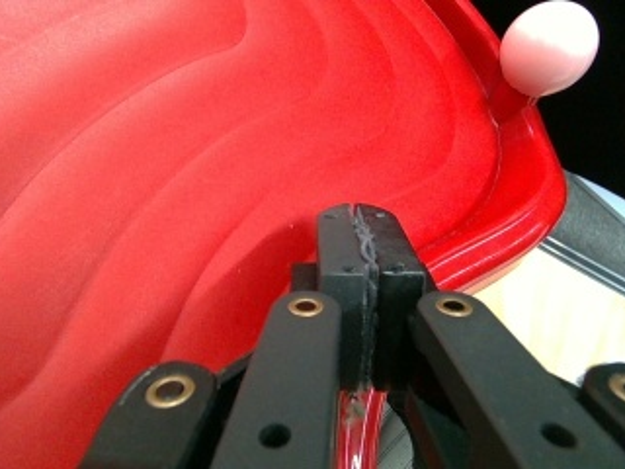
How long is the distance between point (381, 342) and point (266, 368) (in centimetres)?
3.2

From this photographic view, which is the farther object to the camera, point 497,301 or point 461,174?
point 497,301

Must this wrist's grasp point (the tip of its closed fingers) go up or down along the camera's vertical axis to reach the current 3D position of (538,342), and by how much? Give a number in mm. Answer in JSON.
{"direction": "down", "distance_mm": 113}

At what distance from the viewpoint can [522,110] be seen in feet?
0.531

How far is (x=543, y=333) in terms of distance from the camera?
477 mm

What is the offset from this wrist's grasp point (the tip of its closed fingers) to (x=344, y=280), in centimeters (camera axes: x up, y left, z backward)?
(-0.1, 0.3, 3.4)

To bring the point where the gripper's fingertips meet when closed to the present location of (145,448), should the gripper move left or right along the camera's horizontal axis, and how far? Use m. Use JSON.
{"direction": "left", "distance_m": 0.028}

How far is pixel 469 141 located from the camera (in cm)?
15.8

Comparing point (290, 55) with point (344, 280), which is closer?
point (344, 280)

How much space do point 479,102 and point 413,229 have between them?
0.228 feet

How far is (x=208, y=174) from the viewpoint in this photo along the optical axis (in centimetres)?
10.6

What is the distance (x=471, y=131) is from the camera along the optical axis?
160 millimetres

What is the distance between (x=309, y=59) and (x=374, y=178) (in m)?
0.042

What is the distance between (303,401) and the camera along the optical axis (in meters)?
0.053

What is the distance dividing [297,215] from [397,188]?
4.4 cm

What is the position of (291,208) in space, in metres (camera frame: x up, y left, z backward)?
(0.007, 0.005, -0.109)

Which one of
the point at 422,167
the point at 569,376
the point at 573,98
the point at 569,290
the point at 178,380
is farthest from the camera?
the point at 573,98

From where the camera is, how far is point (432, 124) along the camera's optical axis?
150 millimetres

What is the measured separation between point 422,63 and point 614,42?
57.9cm

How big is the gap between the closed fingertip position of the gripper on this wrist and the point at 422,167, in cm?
5.1

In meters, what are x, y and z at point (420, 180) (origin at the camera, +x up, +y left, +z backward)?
(0.018, -0.036, -0.141)

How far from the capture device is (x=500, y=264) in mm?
129

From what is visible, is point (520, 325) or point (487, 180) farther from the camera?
point (520, 325)

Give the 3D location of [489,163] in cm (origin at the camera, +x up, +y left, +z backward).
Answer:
(2.7, -6.6, -15.9)

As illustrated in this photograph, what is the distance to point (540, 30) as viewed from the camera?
14.1 cm

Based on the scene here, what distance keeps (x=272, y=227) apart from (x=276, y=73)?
0.048 meters

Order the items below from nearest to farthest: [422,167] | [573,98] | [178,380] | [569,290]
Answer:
[178,380] → [422,167] → [569,290] → [573,98]
